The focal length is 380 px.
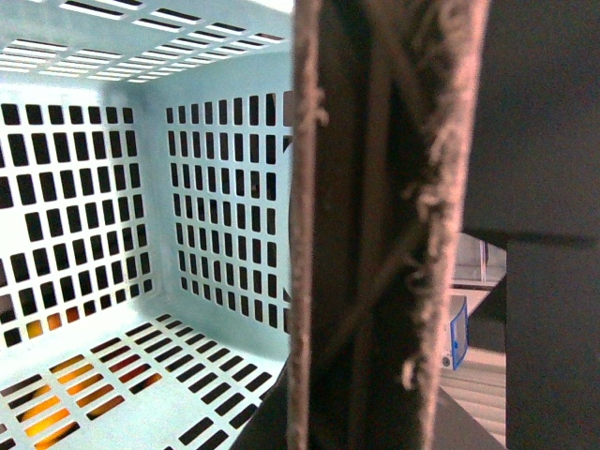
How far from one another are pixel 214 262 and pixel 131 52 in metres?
0.178

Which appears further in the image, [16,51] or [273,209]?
[273,209]

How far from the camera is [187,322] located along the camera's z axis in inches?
14.11

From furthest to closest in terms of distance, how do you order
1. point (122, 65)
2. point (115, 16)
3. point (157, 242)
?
point (157, 242) → point (122, 65) → point (115, 16)

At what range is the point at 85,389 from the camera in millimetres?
267

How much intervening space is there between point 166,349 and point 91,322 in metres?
0.068

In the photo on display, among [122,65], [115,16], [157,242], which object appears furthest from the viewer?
[157,242]

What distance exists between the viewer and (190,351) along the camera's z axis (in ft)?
1.040

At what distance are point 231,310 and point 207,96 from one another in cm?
18.0

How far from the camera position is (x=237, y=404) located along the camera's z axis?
267 mm

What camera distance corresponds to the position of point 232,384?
0.284 metres

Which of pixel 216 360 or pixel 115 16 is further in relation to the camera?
pixel 216 360

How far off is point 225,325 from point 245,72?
213 millimetres

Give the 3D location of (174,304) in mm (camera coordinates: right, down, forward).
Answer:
(-123, 73, 366)

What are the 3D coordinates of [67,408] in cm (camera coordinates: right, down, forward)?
(-15.7, 12.0, 25.0)

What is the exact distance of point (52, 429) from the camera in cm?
23.4

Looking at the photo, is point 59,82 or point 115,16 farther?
point 59,82

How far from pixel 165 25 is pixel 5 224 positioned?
19.0 cm

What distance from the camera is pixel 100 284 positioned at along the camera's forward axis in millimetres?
321

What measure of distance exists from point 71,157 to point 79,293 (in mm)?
112

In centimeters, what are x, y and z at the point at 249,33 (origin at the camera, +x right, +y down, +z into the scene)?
(-2.6, -10.0, 18.9)

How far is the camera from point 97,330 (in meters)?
0.321

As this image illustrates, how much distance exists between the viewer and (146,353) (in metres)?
0.308
